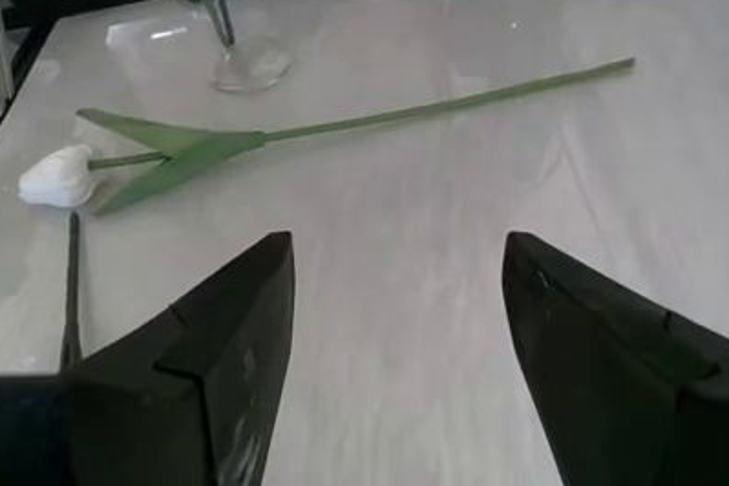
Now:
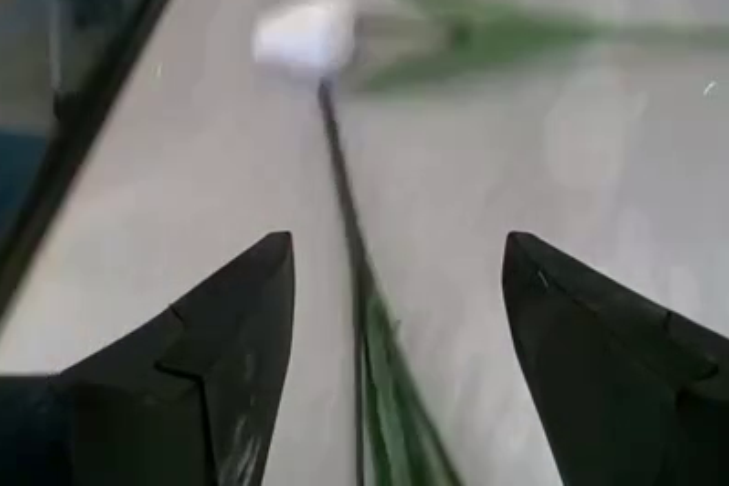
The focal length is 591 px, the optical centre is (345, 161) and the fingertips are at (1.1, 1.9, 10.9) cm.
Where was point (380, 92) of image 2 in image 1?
[118, 211]
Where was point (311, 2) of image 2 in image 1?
[51, 155]
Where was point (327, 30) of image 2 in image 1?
[64, 174]
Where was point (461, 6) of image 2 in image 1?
[165, 138]
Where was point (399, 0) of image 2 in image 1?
[131, 139]
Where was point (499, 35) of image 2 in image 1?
[202, 152]
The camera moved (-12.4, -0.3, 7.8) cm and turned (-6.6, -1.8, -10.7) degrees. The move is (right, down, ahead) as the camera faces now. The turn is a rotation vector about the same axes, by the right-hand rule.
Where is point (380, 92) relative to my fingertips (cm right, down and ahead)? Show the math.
Match in image 1: (118, 211)
Lens distortion: small
Corrected for the turn = (118, 211) rotated by (6.6, 1.8, 10.7) degrees = (140, 102)
Shift in x = 140 − 380 = -240 px
Pixels from centre = 140 − 345 = -205 px
Depth = (focal length × move right − pixels from centre × move ahead) / shift = (591 × (-12.4) − (-205) × 7.8) / (-240) = (-7328.4 − (-1599)) / (-240) = -5729.4 / (-240) = 23.9 cm
Right of the camera = (x − centre x) × depth / focal length = (380 − 345) × 23.9 / 591 = 1.4 cm
Down from the camera = (y − centre y) × depth / focal length = (92 − 161) × 23.9 / 591 = -2.8 cm
From the fingertips = (right, down, depth) − fingertips = (1.4, -2.8, 23.9) − (1.1, 1.9, 10.9) = (0.3, -4.7, 13.0) cm
Is that point where the fingertips would close? no
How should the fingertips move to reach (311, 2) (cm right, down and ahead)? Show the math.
Match in image 1: (51, 155)
Lens distortion: small
Corrected for the turn = (51, 155) rotated by (6.6, 1.8, 10.7) degrees = (83, 35)
Shift in x = 83 − 311 = -228 px
Pixels from centre = 83 − 345 = -262 px
Depth = (focal length × move right − pixels from centre × move ahead) / shift = (591 × (-12.4) − (-262) × 7.8) / (-228) = (-7328.4 − (-2043.6)) / (-228) = -5284.8 / (-228) = 23.2 cm
Right of the camera = (x − centre x) × depth / focal length = (311 − 345) × 23.2 / 591 = -1.3 cm
Down from the camera = (y − centre y) × depth / focal length = (2 − 161) × 23.2 / 591 = -6.2 cm
From the fingertips = (right, down, depth) − fingertips = (-1.3, -6.2, 23.2) − (1.1, 1.9, 10.9) = (-2.4, -8.1, 12.3) cm
Is that point where the fingertips would close? no
